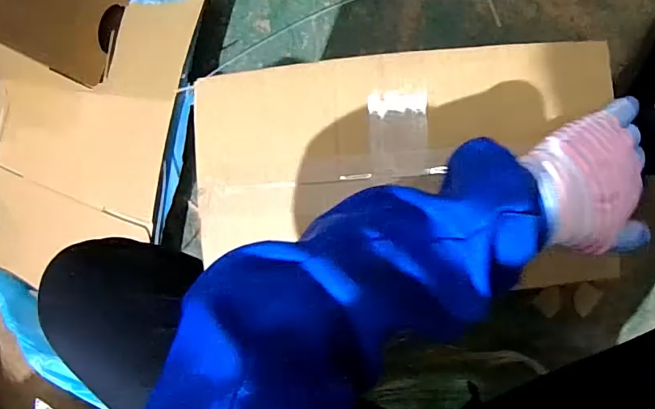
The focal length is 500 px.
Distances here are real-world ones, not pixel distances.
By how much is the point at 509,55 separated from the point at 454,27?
340mm

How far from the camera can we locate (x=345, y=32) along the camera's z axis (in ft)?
2.292

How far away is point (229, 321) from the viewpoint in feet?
0.751

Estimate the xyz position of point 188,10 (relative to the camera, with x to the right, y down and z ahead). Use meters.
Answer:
(-0.206, -0.266, 0.648)

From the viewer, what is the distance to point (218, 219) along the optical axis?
0.415 meters

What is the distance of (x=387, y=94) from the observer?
1.227 ft

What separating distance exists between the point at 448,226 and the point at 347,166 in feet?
0.466

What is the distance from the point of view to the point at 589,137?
0.310m

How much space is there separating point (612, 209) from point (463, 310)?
141 mm

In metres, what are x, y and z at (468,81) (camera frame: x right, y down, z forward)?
(0.106, -0.093, 0.358)

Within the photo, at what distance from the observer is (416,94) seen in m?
0.369

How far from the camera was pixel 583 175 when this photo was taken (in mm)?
302

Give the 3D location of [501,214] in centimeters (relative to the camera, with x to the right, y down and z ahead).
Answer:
(8.9, 0.6, 24.6)

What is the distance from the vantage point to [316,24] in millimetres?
706

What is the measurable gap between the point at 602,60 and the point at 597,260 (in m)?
0.156

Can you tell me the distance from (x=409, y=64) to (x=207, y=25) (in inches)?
19.15

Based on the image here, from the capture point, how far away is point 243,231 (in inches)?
16.25
